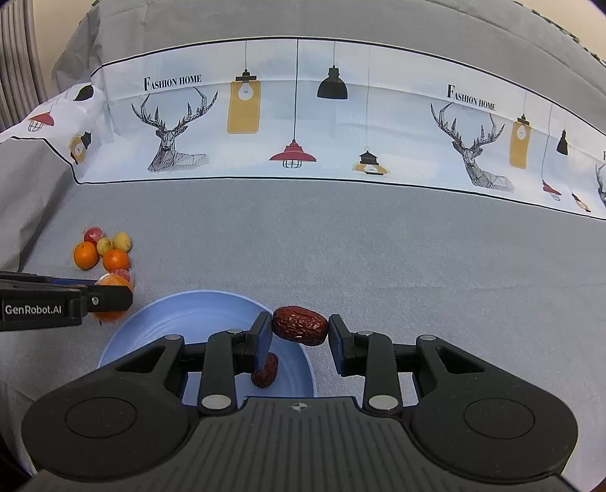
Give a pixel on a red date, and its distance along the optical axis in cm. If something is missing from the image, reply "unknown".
(300, 326), 14.3 centimeters
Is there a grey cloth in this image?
Yes.
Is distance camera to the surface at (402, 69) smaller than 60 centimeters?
Yes.
